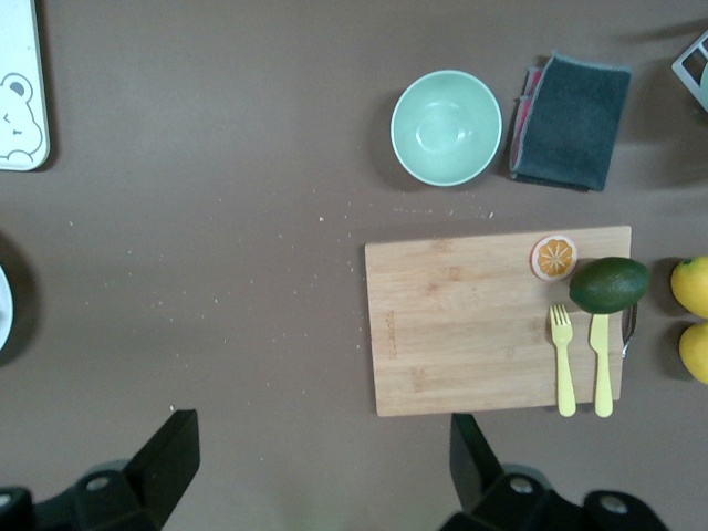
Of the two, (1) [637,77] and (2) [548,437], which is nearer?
(1) [637,77]

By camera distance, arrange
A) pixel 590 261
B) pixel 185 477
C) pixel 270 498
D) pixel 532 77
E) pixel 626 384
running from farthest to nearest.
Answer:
1. pixel 270 498
2. pixel 626 384
3. pixel 590 261
4. pixel 532 77
5. pixel 185 477

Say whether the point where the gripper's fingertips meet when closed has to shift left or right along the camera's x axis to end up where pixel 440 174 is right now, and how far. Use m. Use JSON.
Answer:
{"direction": "right", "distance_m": 0.108}

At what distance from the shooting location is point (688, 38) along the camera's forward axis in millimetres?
489

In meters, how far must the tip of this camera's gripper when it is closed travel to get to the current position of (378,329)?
0.392

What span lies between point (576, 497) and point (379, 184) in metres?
0.534

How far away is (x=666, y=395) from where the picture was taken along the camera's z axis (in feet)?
1.911

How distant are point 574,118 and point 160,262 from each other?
1.765 ft

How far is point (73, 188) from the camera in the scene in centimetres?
53.6

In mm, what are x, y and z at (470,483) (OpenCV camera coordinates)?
(32, 62, 121)

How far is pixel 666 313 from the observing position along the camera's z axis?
0.558 m

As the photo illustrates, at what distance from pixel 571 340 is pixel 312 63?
47.3 centimetres

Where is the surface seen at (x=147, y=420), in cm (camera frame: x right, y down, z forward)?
(-29.8, 21.9, 60.5)

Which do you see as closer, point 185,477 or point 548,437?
point 185,477

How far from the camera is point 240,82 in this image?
50.6 centimetres

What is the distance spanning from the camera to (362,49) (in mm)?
497

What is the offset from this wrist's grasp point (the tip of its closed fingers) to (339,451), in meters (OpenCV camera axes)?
(-0.014, 0.204, 0.446)

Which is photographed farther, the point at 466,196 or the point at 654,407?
the point at 654,407

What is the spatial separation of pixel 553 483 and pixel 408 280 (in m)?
0.377

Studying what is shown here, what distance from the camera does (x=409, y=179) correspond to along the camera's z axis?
0.527 metres

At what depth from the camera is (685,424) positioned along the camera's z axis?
23.29 inches

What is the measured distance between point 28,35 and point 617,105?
2.262ft

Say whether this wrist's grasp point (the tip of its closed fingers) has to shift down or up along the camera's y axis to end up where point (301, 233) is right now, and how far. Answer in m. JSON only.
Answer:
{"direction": "up", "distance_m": 0.102}

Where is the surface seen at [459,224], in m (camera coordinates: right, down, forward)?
(0.129, -0.054, 0.537)

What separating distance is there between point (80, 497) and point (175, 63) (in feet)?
1.712

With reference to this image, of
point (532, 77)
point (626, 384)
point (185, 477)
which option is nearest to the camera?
point (185, 477)

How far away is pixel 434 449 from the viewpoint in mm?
605
